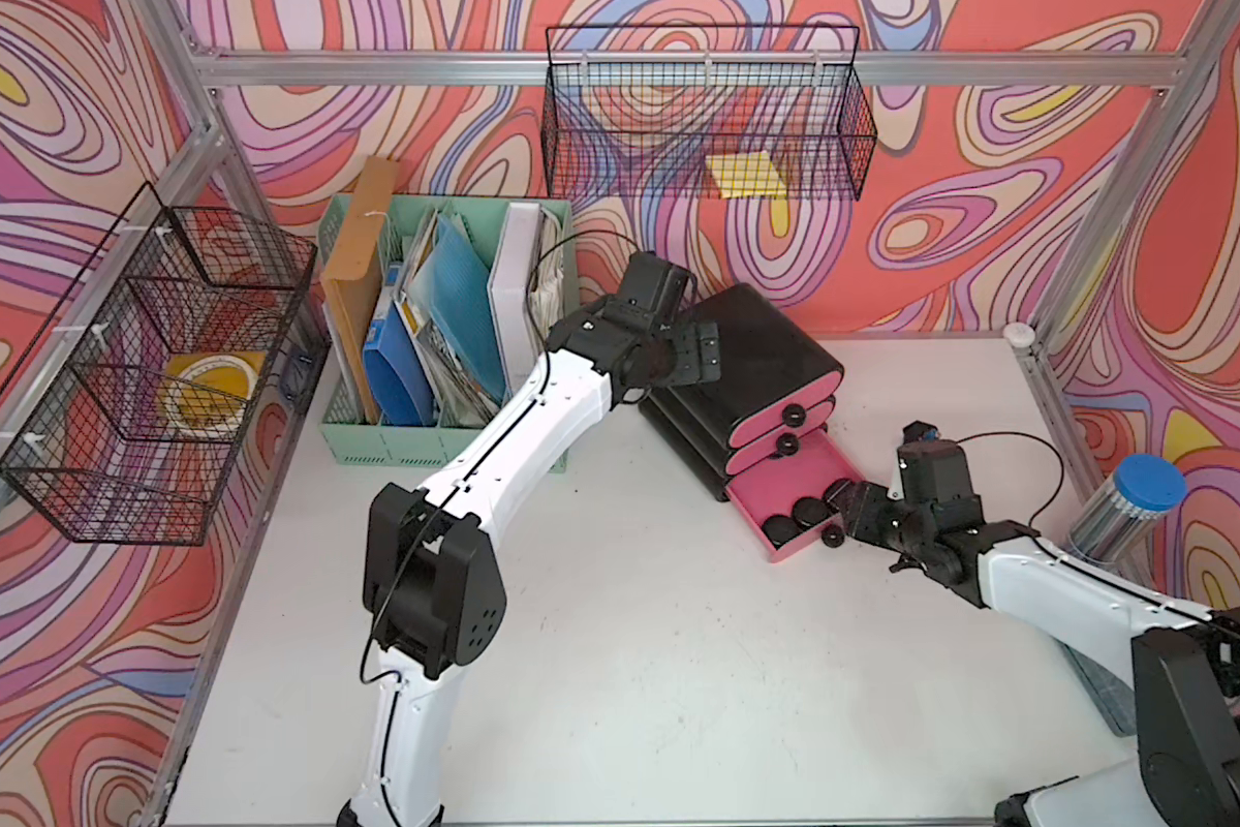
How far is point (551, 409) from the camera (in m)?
0.600
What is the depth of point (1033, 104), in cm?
97.1
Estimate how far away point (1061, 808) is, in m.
0.648
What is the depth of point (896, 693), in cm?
87.5
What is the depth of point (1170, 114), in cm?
93.9
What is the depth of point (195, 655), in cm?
93.8
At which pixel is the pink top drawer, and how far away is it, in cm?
(794, 412), 92.9 cm
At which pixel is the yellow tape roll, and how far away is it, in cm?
(206, 393), 71.1 cm
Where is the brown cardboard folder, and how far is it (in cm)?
(353, 288), 82.3 cm
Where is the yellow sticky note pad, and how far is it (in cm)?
(749, 174), 93.0 cm
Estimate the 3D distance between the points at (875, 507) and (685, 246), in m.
0.503
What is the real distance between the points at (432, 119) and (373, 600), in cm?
66.7
